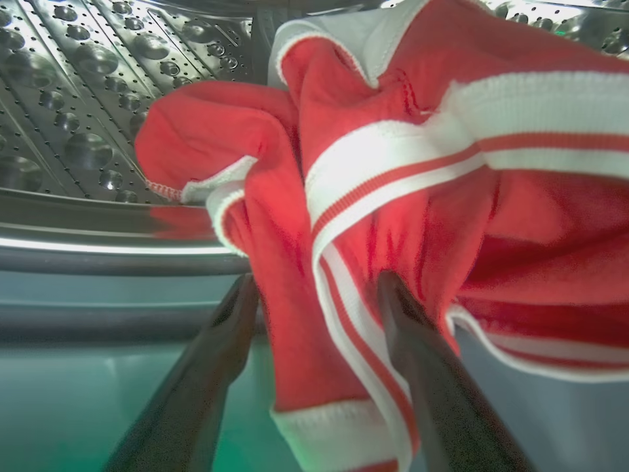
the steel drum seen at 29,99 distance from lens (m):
0.209
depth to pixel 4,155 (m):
0.192
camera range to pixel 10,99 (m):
0.202
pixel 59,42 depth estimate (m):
0.225
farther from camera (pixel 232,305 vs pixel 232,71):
pixel 232,71
